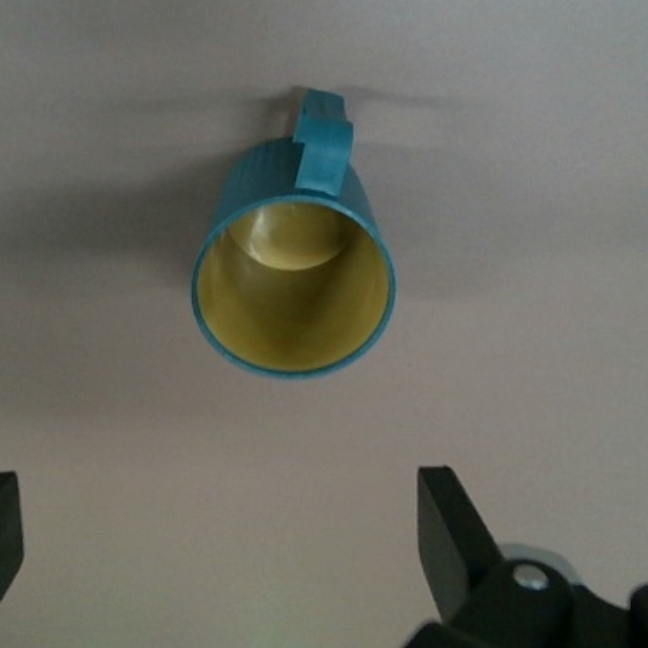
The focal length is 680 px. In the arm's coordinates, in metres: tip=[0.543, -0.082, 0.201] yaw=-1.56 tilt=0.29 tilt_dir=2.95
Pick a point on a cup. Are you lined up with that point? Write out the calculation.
Cup: at (291, 272)
Spot straight below the gripper: (265, 193)
Offset right in the image ≈ 0.014 m
Offset up in the image ≈ -0.044 m
Image right, in the arm's axes = (cos(yaw), sin(yaw)) = (cos(-1.56), sin(-1.56)) = (0.011, -1.000)
Image up, in the arm's axes = (-sin(yaw), cos(yaw)) = (1.000, 0.011)
Move = offset right × image right + offset up × image up = 0.014 × (0.011, -1.000) + (-0.044) × (1.000, 0.011) = (-0.044, -0.014) m
Goal = tip + move = (0.543, -0.082) + (-0.044, -0.014) = (0.499, -0.096) m
Distance to move = √((-0.044)² + (-0.014)²) = 0.046 m
Lined up (within 0.02 m)? 0.046 ≥ 0.02, so no
